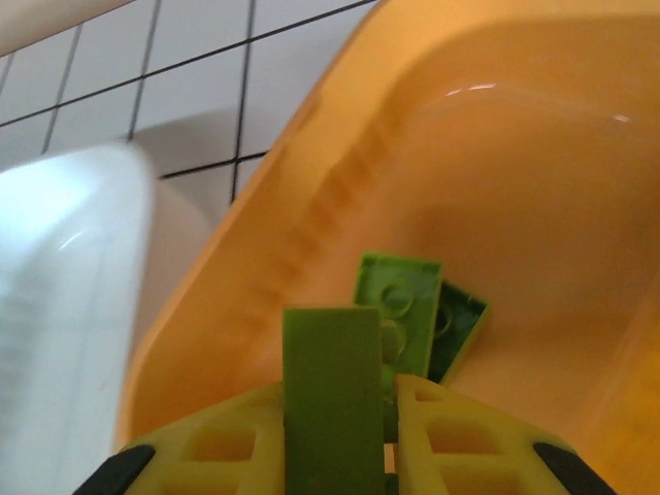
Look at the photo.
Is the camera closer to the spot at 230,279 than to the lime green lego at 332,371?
No.
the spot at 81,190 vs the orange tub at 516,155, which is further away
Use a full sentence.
Seen from the camera, of the spot at 81,190 and the orange tub at 516,155 the further one is the spot at 81,190.
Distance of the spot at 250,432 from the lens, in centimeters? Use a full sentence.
In camera coordinates, the spot at 250,432 has a depth of 7.0 centimeters.
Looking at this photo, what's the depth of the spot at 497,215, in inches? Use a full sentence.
In this image, the depth of the spot at 497,215 is roughly 7.3 inches.
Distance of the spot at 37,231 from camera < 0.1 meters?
No.
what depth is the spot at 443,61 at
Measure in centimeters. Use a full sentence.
The distance between the lens and the spot at 443,61 is 19.4 centimeters.
